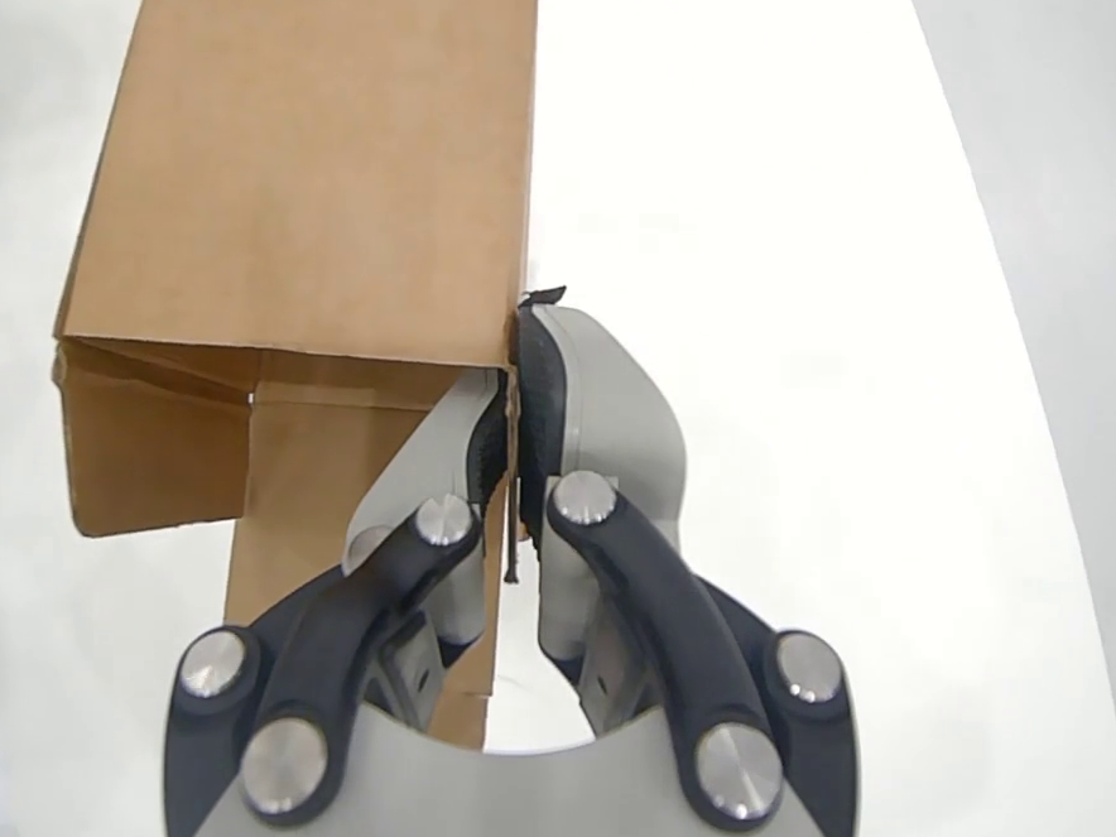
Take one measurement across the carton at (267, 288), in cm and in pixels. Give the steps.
Physical size ≈ 8.1 cm
Edge pixels: (67, 279), (517, 301)
Size in the image = √((517 - 67)² + (301 - 279)²) = 451 px
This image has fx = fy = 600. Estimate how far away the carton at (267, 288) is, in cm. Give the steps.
Distance = focal length × physical size / size in the image = 600 × 8.1 / 451 = 10.8 cm
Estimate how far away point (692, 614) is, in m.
0.07
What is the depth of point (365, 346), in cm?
10.4
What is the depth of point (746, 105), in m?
0.31
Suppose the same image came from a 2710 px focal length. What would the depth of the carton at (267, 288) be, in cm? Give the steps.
Distance = focal length × physical size / size in the image = 2710 × 8.1 / 451 = 48.7 cm
